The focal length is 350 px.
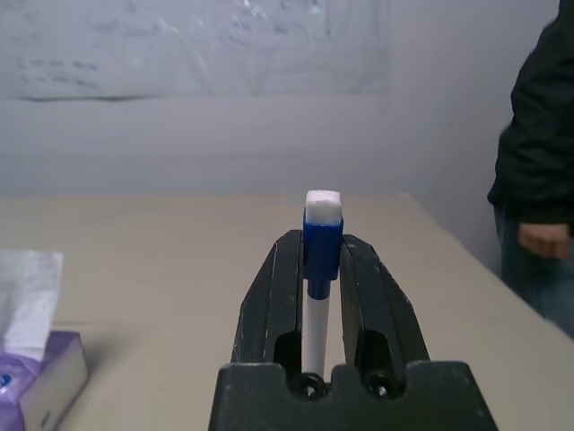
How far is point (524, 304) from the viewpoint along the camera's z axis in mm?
518

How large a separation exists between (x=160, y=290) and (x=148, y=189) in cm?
91.6

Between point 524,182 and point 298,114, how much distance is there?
803 mm

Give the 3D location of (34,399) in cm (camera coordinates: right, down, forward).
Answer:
(-22.1, 16.2, 30.7)

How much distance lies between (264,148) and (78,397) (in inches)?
42.45

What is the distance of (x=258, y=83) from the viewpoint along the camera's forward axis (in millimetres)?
1268

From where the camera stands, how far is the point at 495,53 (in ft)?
4.10

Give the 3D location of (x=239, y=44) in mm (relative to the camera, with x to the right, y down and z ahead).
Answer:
(-156, -599, 1230)

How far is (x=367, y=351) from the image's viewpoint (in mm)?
85

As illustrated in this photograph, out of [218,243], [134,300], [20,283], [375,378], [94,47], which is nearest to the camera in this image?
[375,378]

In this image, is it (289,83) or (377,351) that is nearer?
(377,351)

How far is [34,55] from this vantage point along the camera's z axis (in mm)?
1247

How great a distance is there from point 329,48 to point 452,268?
928 mm

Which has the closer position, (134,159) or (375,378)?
(375,378)

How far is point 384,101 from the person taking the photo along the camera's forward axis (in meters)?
1.29

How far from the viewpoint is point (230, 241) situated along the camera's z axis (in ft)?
2.43

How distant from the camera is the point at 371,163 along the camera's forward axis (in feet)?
4.50
